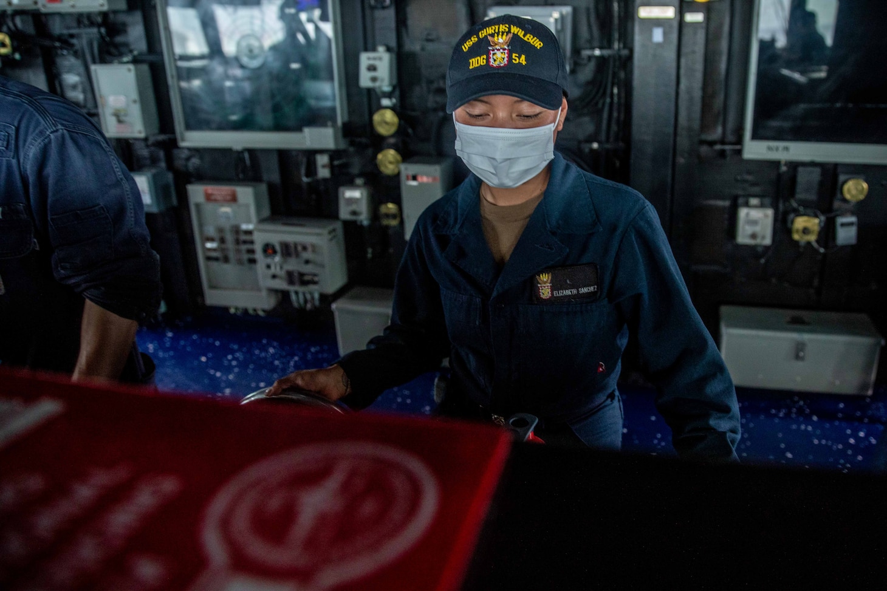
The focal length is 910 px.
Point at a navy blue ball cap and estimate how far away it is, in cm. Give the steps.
Position in the image: (507, 63)
Opposite edges: (449, 65), (563, 61)
Apparent size = √((563 - 449)² + (65 - 61)²) = 114 px
Physical size ≈ 19.1 cm
Depth = focal length × physical size / apparent size = 910 × 19.1 / 114 = 152.5 cm
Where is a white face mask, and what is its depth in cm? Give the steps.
Position in the image: (505, 152)
Opposite edges: (456, 151), (553, 153)
Apparent size = √((553 - 456)² + (153 - 151)²) = 97 px
Physical size ≈ 17.8 cm
Depth = focal length × physical size / apparent size = 910 × 17.8 / 97 = 167.0 cm
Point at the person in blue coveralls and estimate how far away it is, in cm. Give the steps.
Position in the image: (538, 274)
Opposite edges: (453, 51), (616, 448)
Apparent size = √((616 - 453)² + (448 - 51)²) = 429 px
Physical size ≈ 75.0 cm
Depth = focal length × physical size / apparent size = 910 × 75.0 / 429 = 159.1 cm
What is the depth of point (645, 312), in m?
1.515
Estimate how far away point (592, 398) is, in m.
1.626
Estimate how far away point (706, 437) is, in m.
1.385
